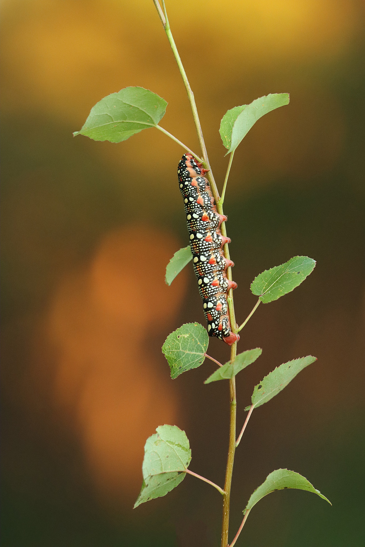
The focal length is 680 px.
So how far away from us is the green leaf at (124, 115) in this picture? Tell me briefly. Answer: That's 25.0 cm.
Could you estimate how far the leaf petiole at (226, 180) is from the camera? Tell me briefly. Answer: That's 26.1 cm.
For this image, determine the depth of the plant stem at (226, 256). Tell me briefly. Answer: Estimated at 27.4 cm.
